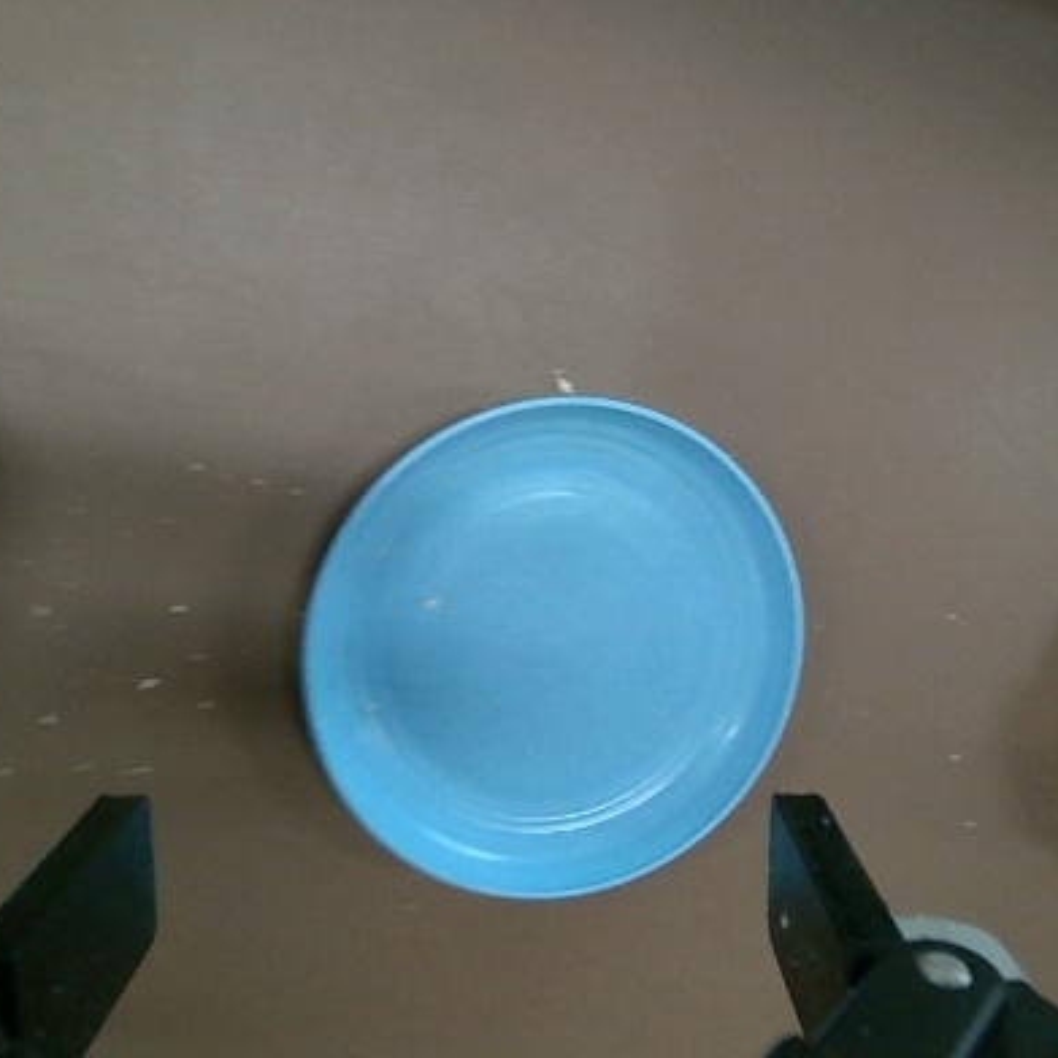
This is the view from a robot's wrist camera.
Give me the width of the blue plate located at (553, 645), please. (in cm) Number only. 19.9
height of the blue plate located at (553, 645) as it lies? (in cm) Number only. 2.4
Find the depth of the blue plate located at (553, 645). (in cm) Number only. 42.4
